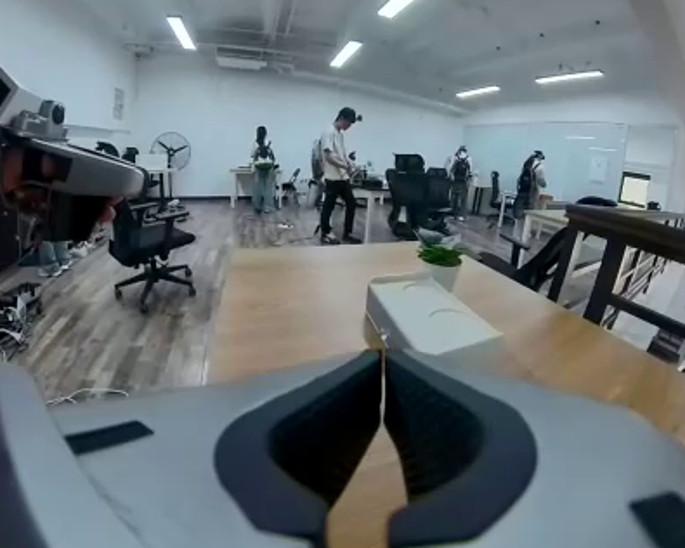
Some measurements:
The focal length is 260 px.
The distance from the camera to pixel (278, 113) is 4.82 m.
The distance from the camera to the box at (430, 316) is 0.44 m.
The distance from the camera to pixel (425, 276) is 0.56 m.
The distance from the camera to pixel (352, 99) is 4.94 m.
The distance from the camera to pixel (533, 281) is 1.23 m.
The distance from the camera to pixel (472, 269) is 0.80 m.
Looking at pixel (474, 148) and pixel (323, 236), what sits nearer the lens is pixel (323, 236).
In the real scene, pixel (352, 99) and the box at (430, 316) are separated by 5.93 m, point to point.
